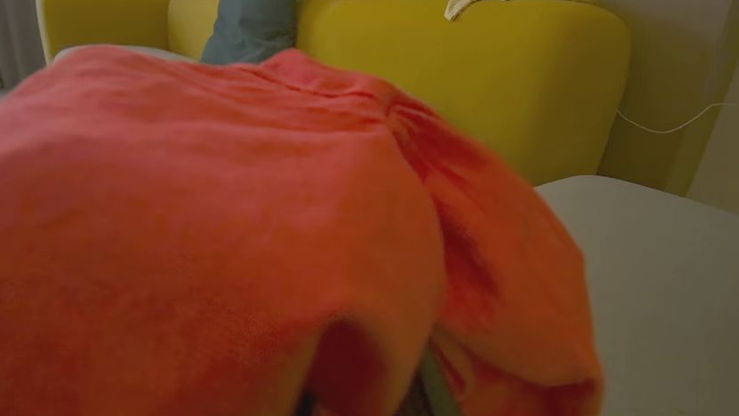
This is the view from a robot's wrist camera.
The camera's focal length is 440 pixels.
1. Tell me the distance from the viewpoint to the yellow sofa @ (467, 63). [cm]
~98.3 centimeters
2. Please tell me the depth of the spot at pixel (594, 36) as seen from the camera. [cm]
~88.3 centimeters
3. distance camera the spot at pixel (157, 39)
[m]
~2.294 meters
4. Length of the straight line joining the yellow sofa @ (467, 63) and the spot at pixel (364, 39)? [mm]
~349 millimeters
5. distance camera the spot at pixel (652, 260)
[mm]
~570 millimeters
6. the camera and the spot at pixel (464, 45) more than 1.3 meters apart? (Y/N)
N
